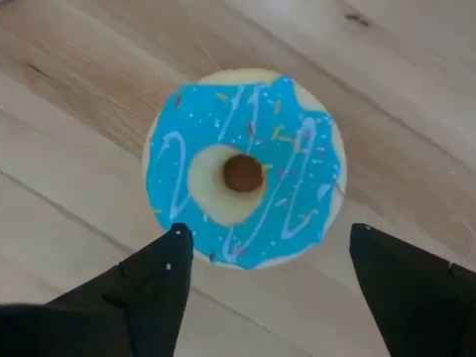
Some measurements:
### How far is the blue-iced donut located at (x=241, y=174) laterally from where the fingertips are?
left 10 mm

### What's the vertical misalignment between the gripper heading and the blue-iced donut located at (x=241, y=174), seen in the wrist cam?
up 13 mm

### How much further along its pointing direction must the tool tip go to reach the level of the blue-iced donut located at (x=241, y=174)?
28 mm

